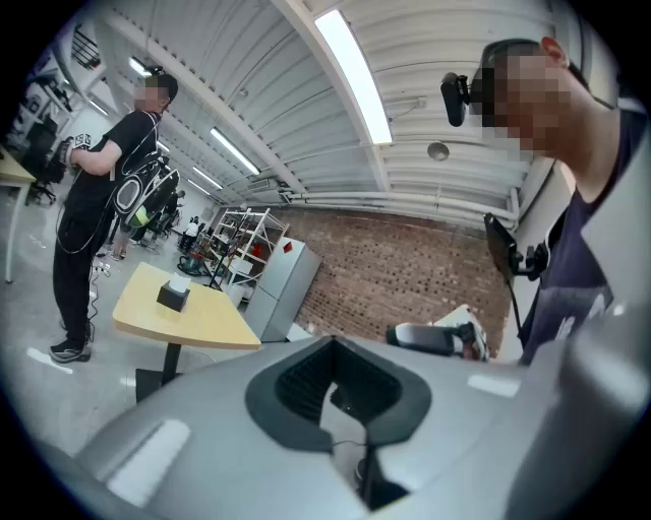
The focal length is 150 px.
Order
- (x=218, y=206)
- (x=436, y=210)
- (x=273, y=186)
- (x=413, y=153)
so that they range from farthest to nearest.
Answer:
(x=218, y=206) > (x=273, y=186) > (x=436, y=210) > (x=413, y=153)

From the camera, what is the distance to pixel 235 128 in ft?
5.797

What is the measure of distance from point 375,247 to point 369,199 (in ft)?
2.435

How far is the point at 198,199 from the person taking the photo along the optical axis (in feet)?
15.111

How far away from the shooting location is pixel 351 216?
8.364 feet

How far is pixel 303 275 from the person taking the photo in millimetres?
2162

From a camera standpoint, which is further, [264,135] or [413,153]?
[264,135]

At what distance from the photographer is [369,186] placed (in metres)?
2.379

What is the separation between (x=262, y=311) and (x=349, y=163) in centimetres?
247.3

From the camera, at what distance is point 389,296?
179.2cm

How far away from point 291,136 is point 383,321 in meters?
2.903

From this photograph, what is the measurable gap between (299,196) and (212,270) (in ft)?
9.205

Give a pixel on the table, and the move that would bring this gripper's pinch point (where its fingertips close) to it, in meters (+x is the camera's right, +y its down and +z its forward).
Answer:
[198,324], offset (-0.528, 0.207, 0.372)

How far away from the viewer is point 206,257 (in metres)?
3.937

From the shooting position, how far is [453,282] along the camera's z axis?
1472 millimetres

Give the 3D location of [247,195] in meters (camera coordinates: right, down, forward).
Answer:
(-2.795, -2.253, 4.746)

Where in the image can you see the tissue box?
(174, 296)

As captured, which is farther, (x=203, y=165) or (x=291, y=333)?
(x=203, y=165)

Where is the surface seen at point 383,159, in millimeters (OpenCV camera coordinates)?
(728, -1312, 1730)
